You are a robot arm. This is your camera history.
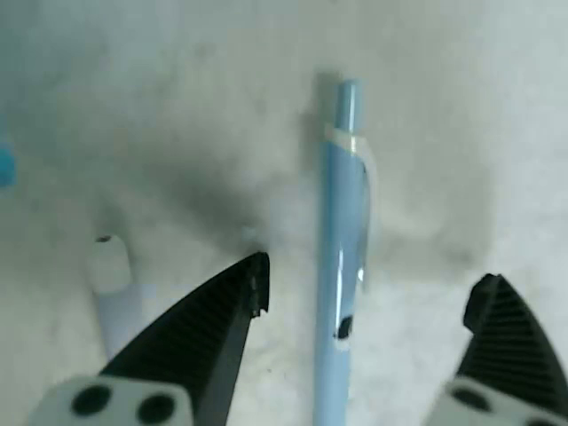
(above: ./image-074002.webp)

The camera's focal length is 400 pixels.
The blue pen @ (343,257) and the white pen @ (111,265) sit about 7.8 cm from each other.
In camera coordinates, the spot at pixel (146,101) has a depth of 11.8 cm.
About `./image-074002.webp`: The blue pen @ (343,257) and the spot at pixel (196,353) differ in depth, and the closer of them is the spot at pixel (196,353).
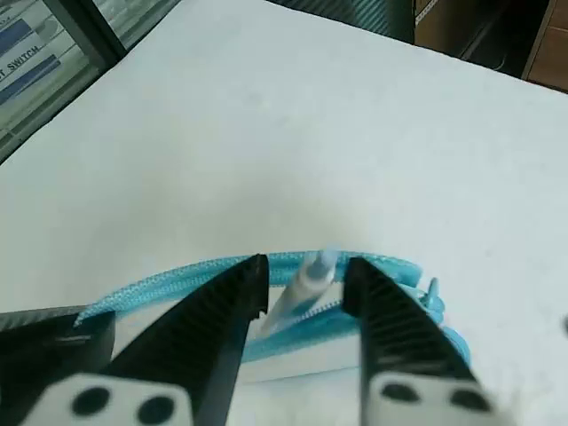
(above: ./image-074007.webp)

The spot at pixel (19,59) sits 47.6 cm from the camera.
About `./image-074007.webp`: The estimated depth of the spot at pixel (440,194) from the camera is 36.2 cm.
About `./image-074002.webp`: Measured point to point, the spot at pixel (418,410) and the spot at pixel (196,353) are 12.0 cm apart.
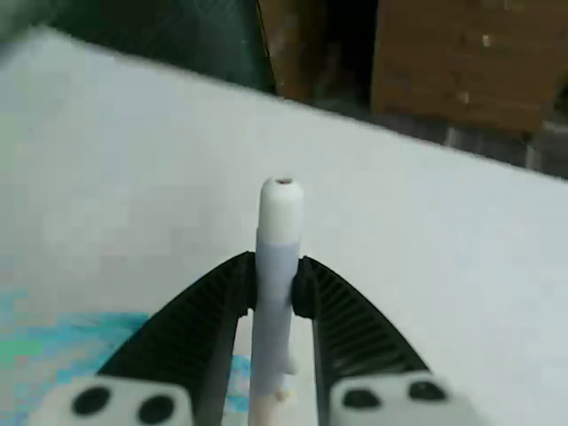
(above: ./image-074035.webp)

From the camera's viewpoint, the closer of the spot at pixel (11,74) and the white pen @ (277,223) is the white pen @ (277,223).
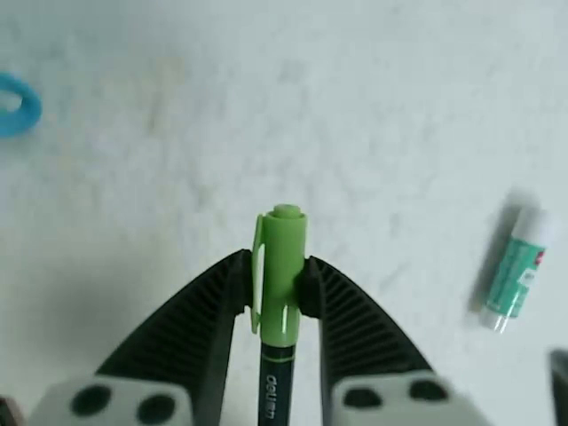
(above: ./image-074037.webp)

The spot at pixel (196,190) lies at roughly 24.3 cm from the camera.
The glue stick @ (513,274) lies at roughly 24.8 cm from the camera.
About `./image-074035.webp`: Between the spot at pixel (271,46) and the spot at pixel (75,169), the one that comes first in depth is the spot at pixel (75,169).
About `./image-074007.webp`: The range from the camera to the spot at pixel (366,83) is 43.7 cm.
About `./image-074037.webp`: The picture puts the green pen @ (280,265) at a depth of 13.3 cm.
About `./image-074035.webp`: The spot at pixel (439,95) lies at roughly 113.9 cm from the camera.
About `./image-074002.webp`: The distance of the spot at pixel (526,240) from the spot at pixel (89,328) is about 16.2 cm.
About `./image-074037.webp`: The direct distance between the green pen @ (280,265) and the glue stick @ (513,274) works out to 18.2 cm.
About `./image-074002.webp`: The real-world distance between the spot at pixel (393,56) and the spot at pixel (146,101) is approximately 7.3 cm.
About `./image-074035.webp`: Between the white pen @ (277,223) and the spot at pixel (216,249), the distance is 28.3 cm.
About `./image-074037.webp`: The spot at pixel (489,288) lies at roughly 26.0 cm from the camera.
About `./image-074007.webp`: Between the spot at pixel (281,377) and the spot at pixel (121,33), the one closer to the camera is the spot at pixel (281,377).
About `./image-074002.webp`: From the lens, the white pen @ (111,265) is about 13.6 cm away.
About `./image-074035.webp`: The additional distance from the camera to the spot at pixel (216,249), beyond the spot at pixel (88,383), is 32.6 cm.
